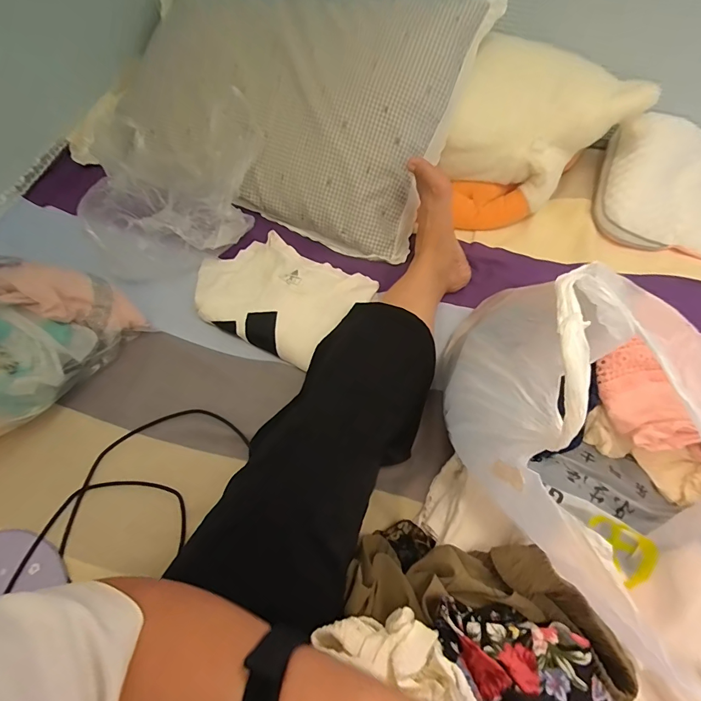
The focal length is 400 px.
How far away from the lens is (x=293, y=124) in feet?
2.16

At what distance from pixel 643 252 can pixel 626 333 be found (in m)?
0.55

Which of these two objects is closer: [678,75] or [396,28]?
[396,28]

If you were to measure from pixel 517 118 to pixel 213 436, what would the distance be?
702 mm

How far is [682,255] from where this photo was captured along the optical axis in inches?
27.81

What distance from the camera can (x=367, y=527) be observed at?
0.50 meters

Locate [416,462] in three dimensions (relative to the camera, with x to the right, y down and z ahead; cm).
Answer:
(8.8, 15.0, 53.5)

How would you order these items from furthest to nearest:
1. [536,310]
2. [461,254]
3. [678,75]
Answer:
[678,75] → [461,254] → [536,310]

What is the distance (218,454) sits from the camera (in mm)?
552

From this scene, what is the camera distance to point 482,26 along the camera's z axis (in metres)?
0.63

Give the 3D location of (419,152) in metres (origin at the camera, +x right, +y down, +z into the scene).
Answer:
(0.115, -0.327, 0.661)

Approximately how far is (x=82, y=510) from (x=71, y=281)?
30.3 centimetres

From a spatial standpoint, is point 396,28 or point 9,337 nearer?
point 9,337

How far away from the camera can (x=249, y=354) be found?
1.947 feet

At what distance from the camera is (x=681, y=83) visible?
0.85 m

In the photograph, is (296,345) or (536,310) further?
(296,345)

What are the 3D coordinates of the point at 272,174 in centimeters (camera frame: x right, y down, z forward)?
(-13.4, -30.3, 68.8)

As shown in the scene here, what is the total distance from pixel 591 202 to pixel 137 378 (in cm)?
84.1

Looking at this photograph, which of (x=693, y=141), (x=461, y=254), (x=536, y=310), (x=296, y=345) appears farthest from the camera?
(x=693, y=141)

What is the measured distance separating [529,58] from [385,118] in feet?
0.84

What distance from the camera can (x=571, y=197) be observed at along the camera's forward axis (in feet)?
2.49

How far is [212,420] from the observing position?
56.7 centimetres

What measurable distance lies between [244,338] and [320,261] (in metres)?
0.18
